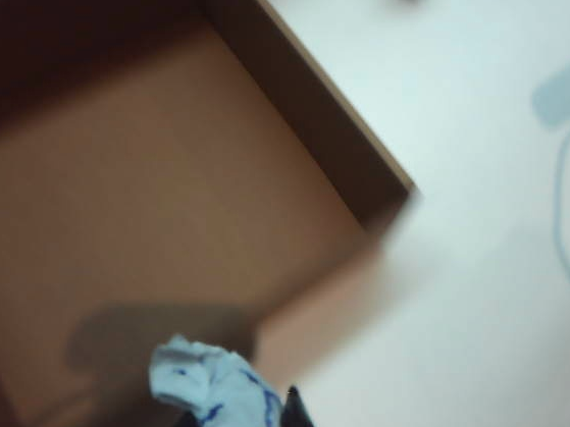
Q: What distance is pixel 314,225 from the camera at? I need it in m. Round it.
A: Approximately 0.25 m.
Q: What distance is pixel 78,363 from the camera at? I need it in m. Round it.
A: Approximately 0.22 m.
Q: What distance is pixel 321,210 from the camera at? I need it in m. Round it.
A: Approximately 0.26 m.
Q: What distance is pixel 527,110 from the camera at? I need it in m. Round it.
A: Approximately 0.29 m.
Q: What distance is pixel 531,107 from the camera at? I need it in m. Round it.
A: Approximately 0.29 m.
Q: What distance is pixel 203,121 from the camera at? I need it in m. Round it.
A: Approximately 0.28 m.
